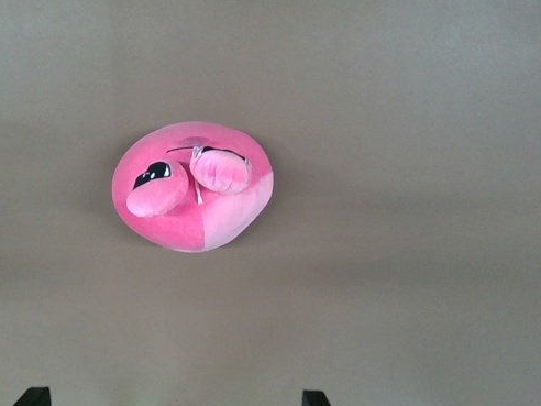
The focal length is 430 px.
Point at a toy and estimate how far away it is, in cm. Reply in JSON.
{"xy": [192, 183], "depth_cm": 41.6}
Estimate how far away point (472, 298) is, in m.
0.63
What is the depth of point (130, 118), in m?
0.55
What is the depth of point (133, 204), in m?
0.39
